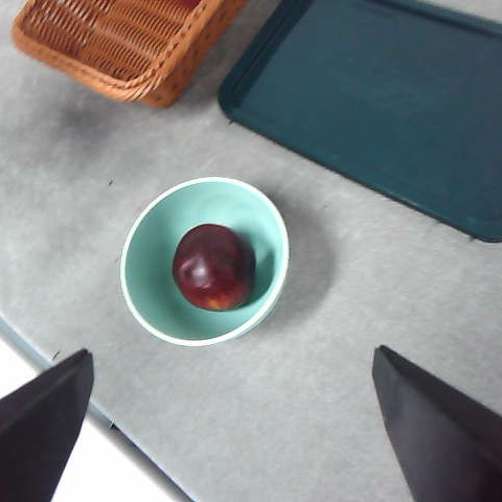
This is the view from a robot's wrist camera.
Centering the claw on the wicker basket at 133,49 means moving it 9.9 cm to the left and 8.7 cm up.
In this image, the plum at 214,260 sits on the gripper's left.
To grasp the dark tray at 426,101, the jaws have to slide right.
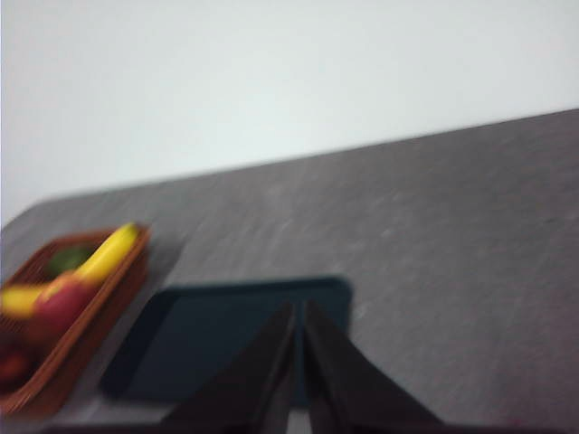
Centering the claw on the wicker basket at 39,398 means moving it 25.4 cm to the left and 24.1 cm down.
